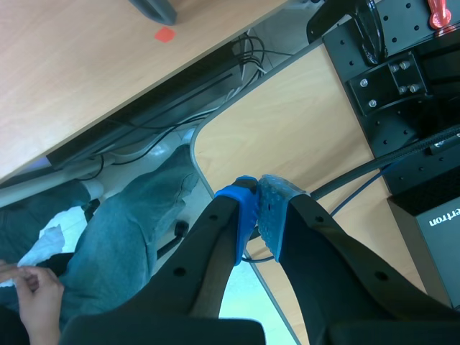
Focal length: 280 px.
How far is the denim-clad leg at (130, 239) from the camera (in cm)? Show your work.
True size ≈ 19.2 cm
Edges: (91, 219), (156, 252)
Size in pixels = √((156 − 91)² + (252 − 219)²) = 73 px
Depth = focal length × true size ÷ size in pixels = 280 × 19.2 ÷ 73 = 73.6 cm
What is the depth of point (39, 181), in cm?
75.6
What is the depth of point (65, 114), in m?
0.441
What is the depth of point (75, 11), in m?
0.404
